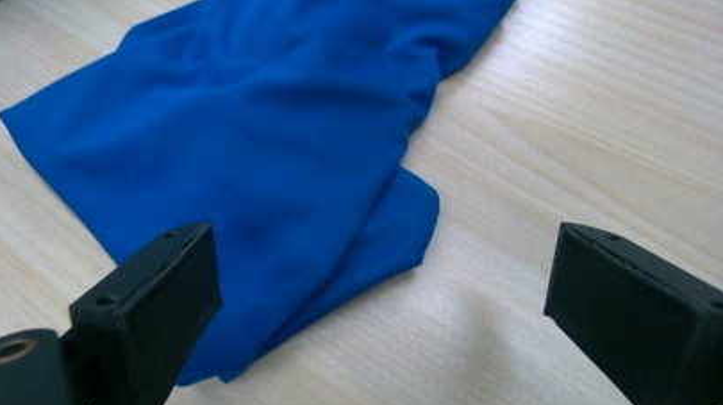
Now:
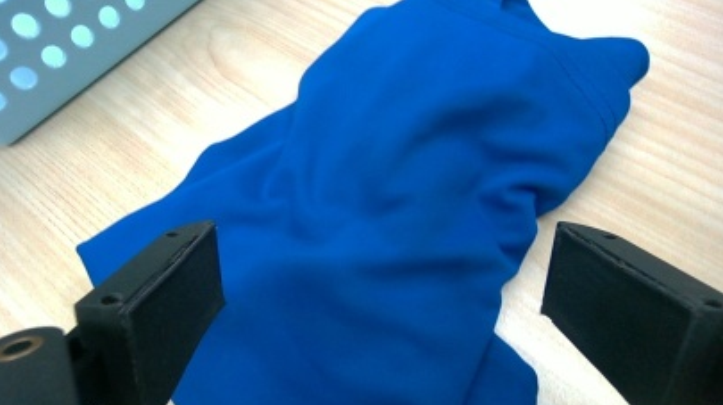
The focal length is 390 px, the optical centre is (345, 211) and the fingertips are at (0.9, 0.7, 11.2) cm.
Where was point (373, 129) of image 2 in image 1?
out of view
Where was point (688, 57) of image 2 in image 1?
out of view
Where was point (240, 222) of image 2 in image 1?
[161, 81]
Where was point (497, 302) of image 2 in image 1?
[404, 142]
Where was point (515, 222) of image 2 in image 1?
[419, 72]
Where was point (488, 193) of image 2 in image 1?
[395, 45]
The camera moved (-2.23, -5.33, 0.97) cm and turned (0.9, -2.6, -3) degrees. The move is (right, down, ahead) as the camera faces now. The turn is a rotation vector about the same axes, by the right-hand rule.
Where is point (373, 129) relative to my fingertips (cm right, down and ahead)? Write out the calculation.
Same point in image 1: out of view, so can't triangulate
Estimated depth ≈ 13.7 cm
Right of the camera = (x - centre x) * depth / focal length = (373 - 345) * 13.7 / 390 = 1.0 cm
Down from the camera = (y - centre y) * depth / focal length = (129 - 211) * 13.7 / 390 = -2.9 cm
From the fingertips = (right, down, depth) - fingertips = (1.0, -2.9, 13.7) - (0.9, 0.7, 11.2) = (0.1, -3.6, 2.5) cm
Between the fingers? no
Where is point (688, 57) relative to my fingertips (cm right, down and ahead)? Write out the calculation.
Same point in image 1: out of view, so can't triangulate
Estimated depth ≈ 18.2 cm
Right of the camera ≈ 16.2 cm
Down from the camera ≈ -7.3 cm
From the fingertips = (right, down, depth) - fingertips = (16.2, -7.3, 18.2) - (0.9, 0.7, 11.2) = (15.3, -8.0, 7.0) cm
Between the fingers? no
